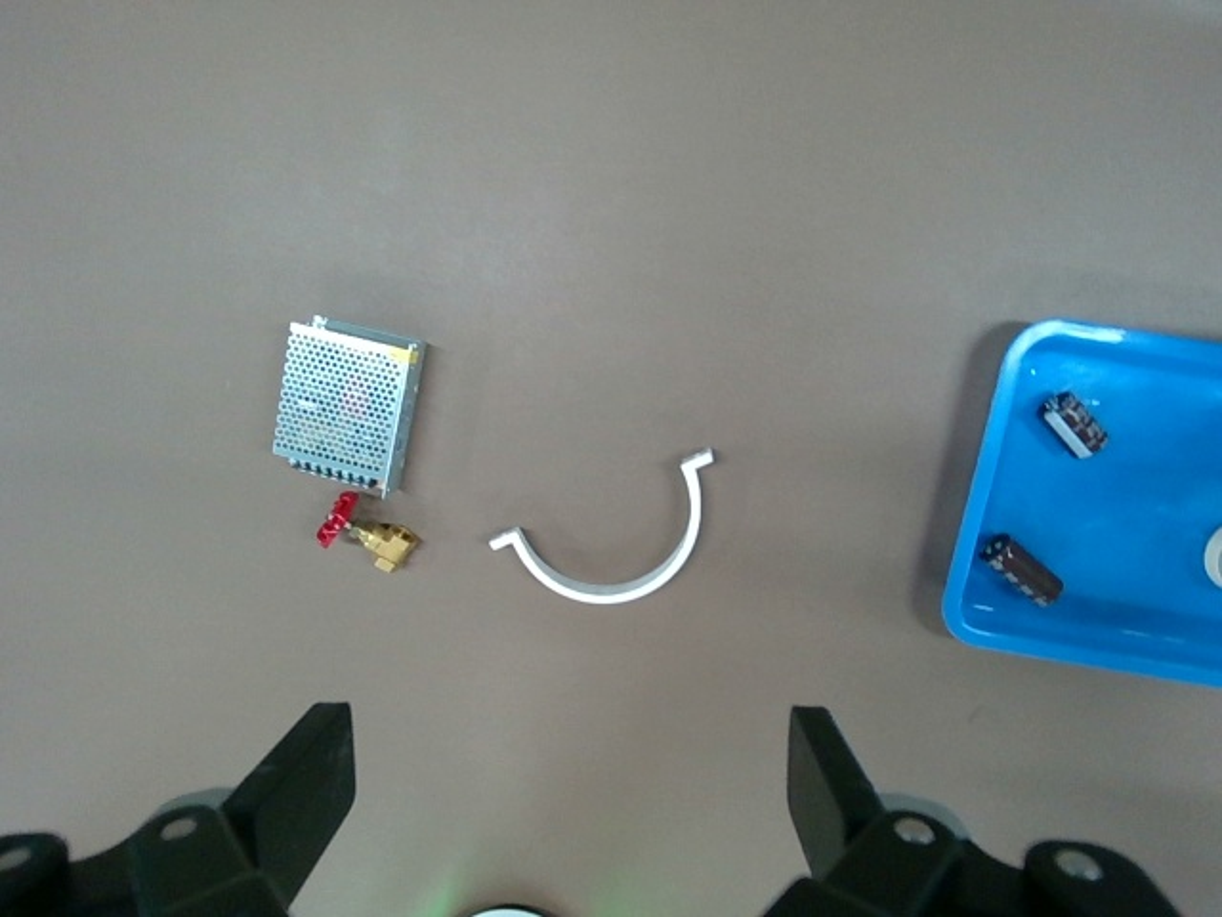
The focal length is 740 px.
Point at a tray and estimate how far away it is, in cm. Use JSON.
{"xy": [1121, 520], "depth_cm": 59.7}
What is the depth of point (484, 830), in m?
0.692
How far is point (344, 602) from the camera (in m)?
0.662
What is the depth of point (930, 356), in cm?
58.7
